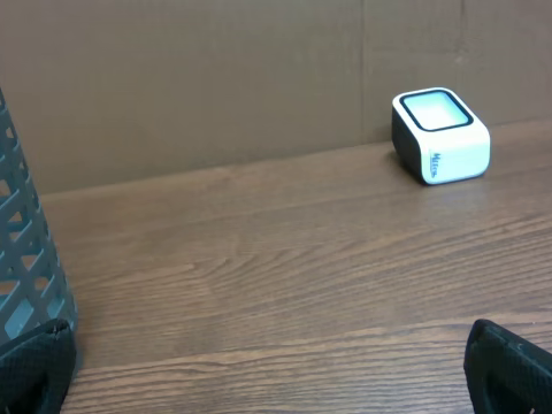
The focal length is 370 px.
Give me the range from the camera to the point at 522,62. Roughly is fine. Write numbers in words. twenty-three inches
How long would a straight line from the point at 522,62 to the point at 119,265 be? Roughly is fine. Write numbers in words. twenty-six inches
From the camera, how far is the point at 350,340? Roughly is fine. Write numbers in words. twelve inches
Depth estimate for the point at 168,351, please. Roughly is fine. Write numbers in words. twelve inches
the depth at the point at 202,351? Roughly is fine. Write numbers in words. twelve inches
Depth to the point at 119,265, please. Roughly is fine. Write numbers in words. seventeen inches
